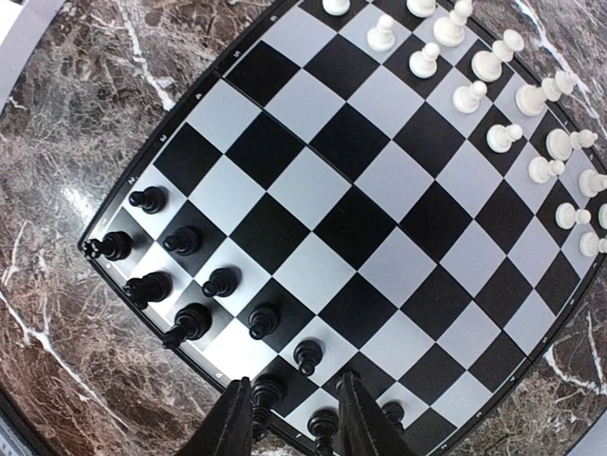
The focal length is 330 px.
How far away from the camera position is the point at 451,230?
0.162 metres

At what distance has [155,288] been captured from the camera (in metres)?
0.164

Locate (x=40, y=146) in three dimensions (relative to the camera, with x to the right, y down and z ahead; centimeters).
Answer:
(-20.2, -6.5, 19.9)

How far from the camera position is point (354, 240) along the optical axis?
0.166m

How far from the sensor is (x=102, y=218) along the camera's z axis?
0.179 metres

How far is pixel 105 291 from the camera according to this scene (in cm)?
19.7

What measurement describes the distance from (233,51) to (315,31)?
0.160 feet

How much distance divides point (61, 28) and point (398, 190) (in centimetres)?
30.1

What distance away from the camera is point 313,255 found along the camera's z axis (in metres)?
0.168

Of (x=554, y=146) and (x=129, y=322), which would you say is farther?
(x=129, y=322)

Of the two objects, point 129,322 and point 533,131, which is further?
point 129,322

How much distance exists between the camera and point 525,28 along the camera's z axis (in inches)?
6.57

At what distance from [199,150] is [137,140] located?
0.057m

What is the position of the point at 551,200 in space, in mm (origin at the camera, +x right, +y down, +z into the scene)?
(157, -17, 156)

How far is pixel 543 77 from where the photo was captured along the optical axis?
0.168 meters

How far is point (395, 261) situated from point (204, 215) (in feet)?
0.345
